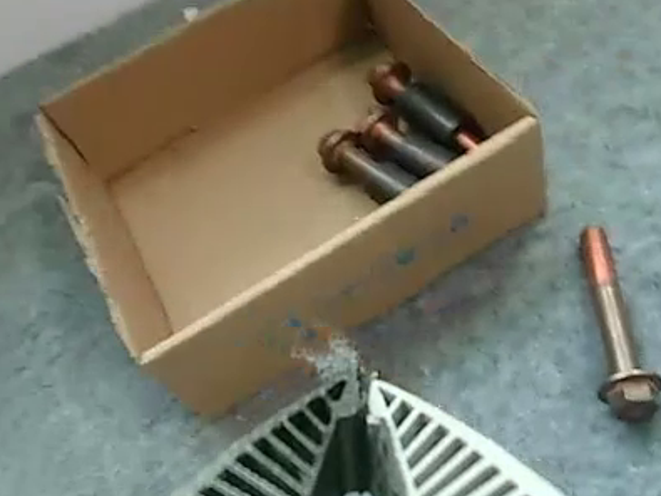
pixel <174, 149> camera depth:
0.37 meters.
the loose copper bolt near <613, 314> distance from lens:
0.25 meters.
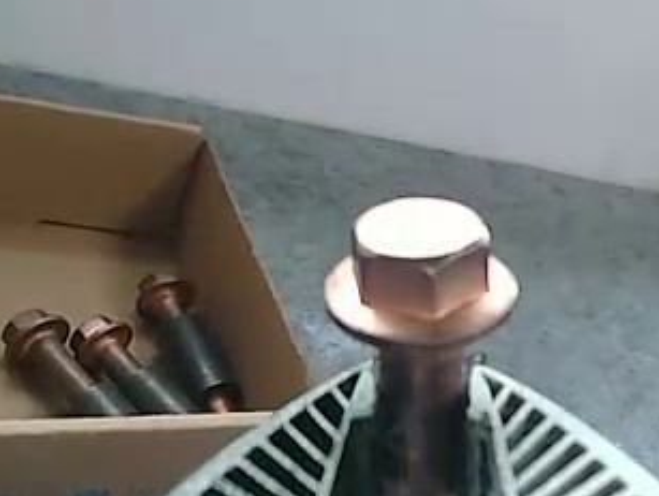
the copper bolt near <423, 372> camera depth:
0.11 meters.
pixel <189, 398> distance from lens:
0.32 meters.
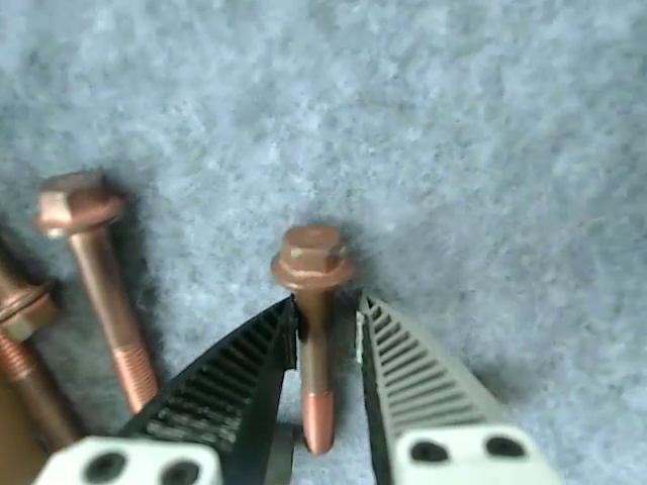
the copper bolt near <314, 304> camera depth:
0.11 meters.
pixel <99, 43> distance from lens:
0.10 meters.
